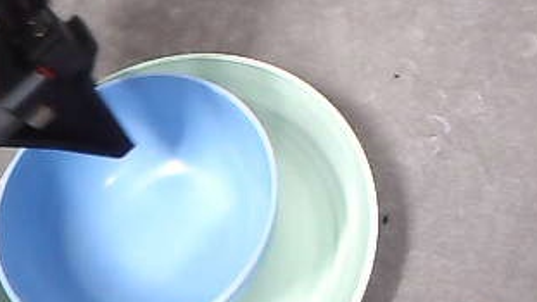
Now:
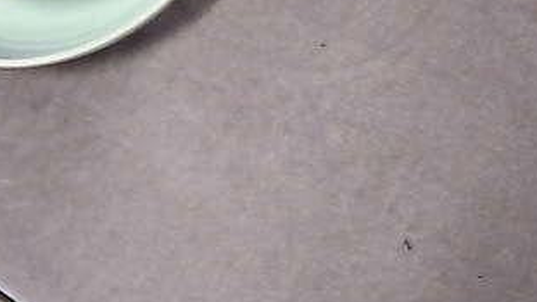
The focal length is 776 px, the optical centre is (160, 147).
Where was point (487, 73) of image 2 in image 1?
out of view
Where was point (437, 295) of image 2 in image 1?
out of view
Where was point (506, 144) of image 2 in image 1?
out of view
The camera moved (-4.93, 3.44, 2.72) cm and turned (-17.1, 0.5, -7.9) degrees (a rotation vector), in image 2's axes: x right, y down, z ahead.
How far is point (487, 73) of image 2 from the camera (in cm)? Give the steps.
Match in image 1: out of view, so can't triangulate
Estimated depth ≈ 32.4 cm
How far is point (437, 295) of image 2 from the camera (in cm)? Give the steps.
Match in image 1: out of view, so can't triangulate
Estimated depth ≈ 30.5 cm
